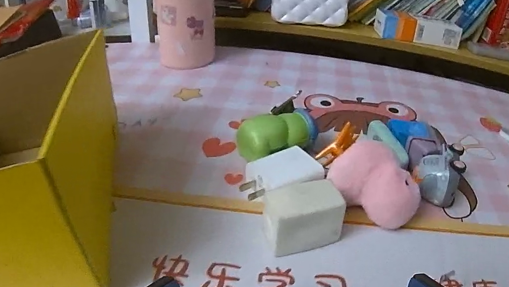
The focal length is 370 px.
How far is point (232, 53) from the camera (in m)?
0.547
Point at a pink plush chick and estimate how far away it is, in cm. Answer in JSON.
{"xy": [375, 187], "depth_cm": 27.8}
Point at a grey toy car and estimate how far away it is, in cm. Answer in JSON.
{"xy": [439, 170], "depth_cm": 29.8}
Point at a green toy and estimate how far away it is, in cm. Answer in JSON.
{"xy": [273, 138], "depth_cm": 31.8}
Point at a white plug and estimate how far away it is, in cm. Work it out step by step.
Position in the image: (283, 173)
Opposite edges: (245, 181), (315, 160)
Apparent span = √((315 − 245)² + (181 − 160)²) = 73 px
True span ≈ 6.1 cm
Distance = focal length × true span / apparent span = 370 × 6.1 / 73 = 30.9 cm
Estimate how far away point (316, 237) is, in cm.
26.6
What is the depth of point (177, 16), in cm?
44.2
